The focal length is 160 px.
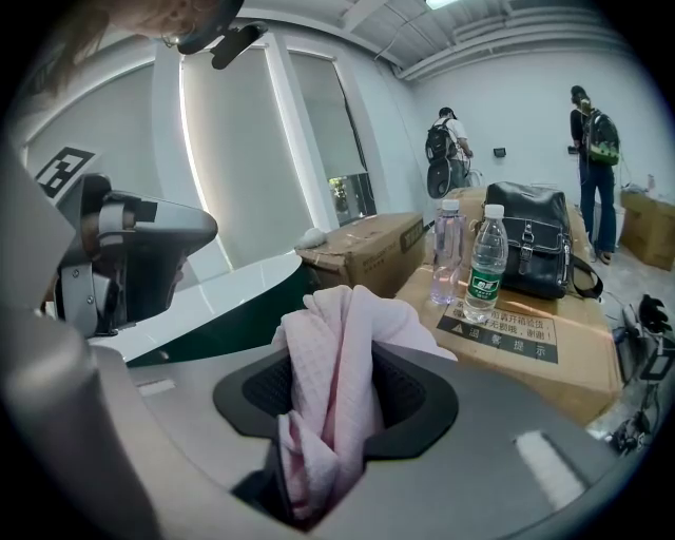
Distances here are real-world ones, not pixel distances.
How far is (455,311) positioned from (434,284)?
3.04 inches

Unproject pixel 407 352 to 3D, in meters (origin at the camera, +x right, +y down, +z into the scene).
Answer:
(0.039, 0.049, 0.077)

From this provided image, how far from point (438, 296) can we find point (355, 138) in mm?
1880

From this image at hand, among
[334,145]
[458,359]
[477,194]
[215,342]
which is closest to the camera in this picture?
[458,359]

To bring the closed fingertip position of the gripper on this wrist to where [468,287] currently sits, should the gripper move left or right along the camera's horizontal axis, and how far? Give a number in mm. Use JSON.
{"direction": "right", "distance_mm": 255}

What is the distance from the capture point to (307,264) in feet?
2.554

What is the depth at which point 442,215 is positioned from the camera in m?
0.264

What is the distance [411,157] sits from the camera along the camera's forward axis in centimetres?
174.1

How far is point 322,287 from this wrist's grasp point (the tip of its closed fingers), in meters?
0.695

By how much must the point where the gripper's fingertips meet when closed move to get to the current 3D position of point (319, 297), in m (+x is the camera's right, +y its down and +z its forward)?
(-0.006, -0.030, 0.001)

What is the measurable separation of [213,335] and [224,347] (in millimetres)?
53

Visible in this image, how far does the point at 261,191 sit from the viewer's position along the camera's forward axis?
1064 millimetres

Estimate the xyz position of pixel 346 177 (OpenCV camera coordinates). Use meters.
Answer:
(0.103, -0.975, 1.656)

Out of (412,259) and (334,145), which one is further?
(334,145)

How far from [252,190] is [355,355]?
1281 mm

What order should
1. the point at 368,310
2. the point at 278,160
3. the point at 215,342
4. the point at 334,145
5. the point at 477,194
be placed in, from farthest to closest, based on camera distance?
1. the point at 334,145
2. the point at 278,160
3. the point at 477,194
4. the point at 215,342
5. the point at 368,310

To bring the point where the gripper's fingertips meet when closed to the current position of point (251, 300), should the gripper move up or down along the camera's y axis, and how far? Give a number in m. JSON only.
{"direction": "down", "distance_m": 0.058}

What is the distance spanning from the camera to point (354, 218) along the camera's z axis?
1853 mm

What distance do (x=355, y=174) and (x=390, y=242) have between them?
4.219ft

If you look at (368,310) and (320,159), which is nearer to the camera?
(368,310)

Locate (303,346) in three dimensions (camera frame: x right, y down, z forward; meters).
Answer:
(-0.020, 0.049, 0.088)

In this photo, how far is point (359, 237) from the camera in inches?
30.65

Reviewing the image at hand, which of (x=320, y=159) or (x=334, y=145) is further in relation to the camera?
(x=334, y=145)

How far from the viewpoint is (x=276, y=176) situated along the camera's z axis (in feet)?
3.636

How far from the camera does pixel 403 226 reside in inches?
30.24

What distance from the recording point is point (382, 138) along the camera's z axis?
1.414 meters

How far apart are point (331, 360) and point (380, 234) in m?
0.678
